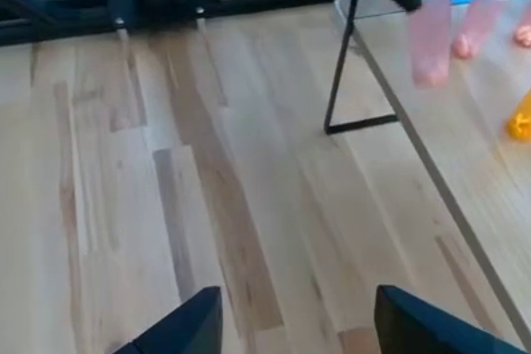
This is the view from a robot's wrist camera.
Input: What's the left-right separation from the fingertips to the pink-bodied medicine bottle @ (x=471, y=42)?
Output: 168 mm to the right
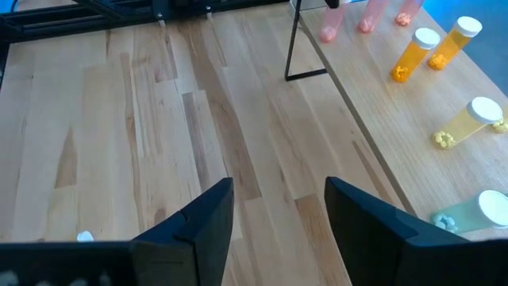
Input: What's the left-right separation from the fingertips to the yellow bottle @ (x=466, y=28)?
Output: 223 mm to the right
